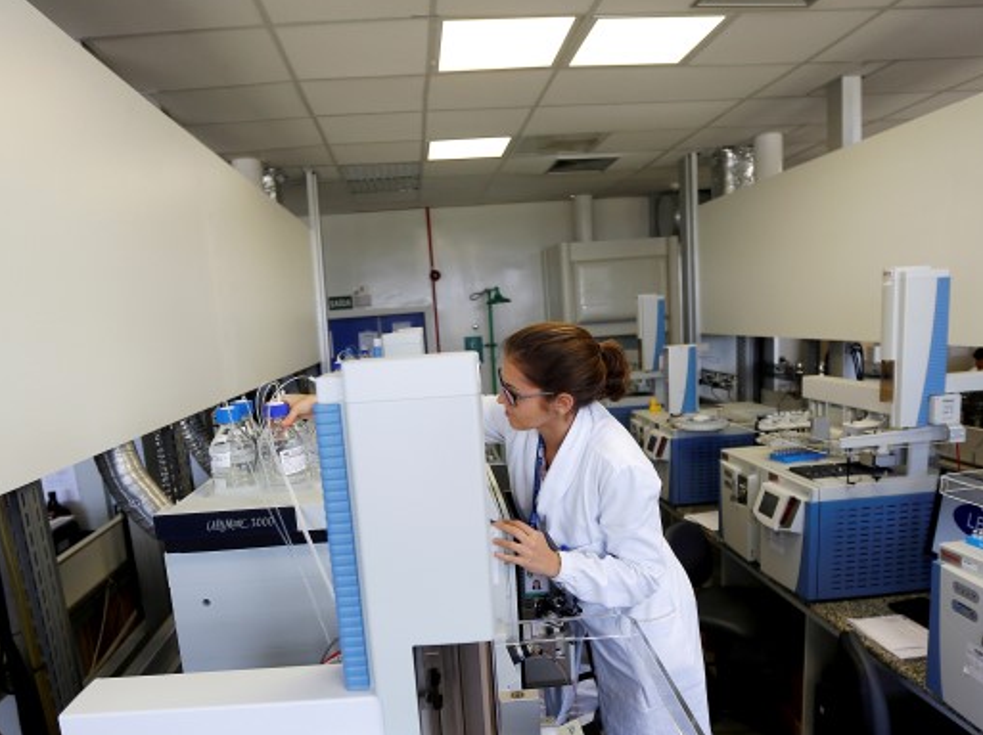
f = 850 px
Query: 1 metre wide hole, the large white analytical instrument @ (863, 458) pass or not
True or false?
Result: True.
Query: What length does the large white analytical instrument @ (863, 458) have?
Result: Approximately 1.18 metres.
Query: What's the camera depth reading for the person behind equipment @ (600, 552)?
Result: About 2.13 metres.
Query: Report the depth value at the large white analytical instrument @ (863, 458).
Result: Close to 3.00 metres.
